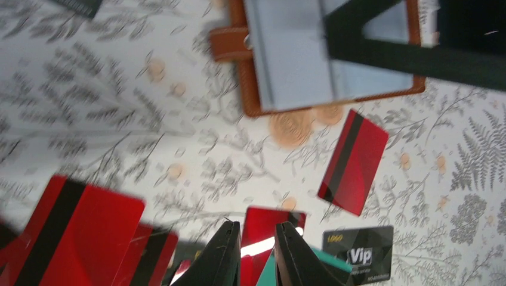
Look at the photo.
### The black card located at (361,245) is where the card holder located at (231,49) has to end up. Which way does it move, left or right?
Right

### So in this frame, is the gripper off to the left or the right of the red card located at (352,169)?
Left

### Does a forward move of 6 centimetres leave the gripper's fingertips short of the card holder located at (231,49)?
Yes

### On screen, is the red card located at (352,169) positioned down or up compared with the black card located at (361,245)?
Up

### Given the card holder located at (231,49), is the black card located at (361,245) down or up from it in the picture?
Down

